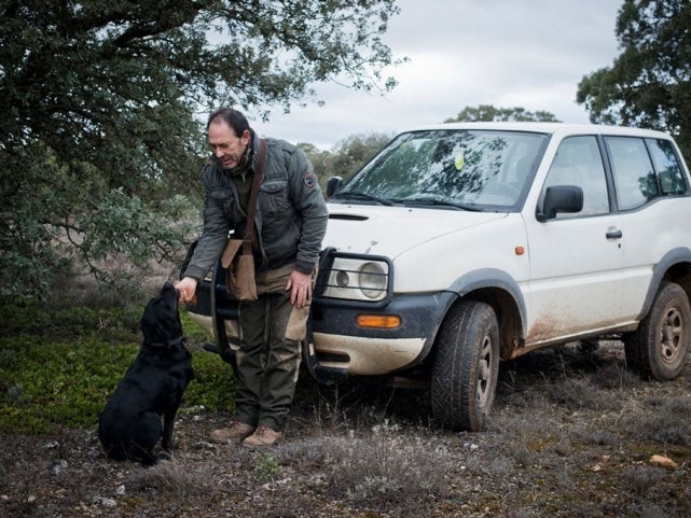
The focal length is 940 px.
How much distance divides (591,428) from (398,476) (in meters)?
1.96

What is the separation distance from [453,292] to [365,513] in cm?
158

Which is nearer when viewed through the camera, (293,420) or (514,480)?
(514,480)

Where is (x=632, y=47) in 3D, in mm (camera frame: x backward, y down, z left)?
(-16816, -3782, -5133)

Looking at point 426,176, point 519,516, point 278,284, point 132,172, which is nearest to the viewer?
point 519,516

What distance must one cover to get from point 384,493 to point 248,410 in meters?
1.49

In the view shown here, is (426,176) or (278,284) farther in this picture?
(426,176)

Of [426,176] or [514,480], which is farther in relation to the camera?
[426,176]

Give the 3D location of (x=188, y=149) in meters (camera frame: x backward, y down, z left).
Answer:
(-9.12, -1.06, 1.52)

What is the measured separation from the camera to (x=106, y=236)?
25.1 feet

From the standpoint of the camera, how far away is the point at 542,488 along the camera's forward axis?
16.6 feet

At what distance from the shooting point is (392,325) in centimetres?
551

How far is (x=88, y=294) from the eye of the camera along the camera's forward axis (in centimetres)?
1129

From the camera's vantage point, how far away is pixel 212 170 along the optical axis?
5.72 metres

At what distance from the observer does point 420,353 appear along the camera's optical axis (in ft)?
18.4

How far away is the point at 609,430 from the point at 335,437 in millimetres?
1978

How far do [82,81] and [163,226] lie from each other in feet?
4.94

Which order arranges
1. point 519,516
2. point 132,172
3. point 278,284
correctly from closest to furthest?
point 519,516, point 278,284, point 132,172

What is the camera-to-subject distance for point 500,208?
6.34m

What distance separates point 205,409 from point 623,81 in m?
12.9

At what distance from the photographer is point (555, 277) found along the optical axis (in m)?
6.57

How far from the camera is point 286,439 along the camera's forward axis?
5890 mm

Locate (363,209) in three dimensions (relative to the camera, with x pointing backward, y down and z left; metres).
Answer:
(-6.48, -0.34, -0.13)
